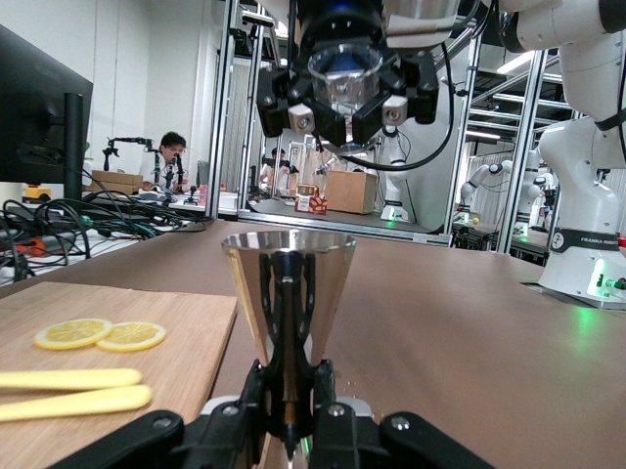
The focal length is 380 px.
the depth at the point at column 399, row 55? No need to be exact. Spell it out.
thirty-five centimetres
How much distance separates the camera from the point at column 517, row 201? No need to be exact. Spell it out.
one hundred forty-eight centimetres
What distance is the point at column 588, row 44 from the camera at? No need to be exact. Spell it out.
fifty-seven centimetres
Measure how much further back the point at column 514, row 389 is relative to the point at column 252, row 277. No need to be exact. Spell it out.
twenty-five centimetres
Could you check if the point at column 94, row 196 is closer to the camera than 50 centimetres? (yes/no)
no
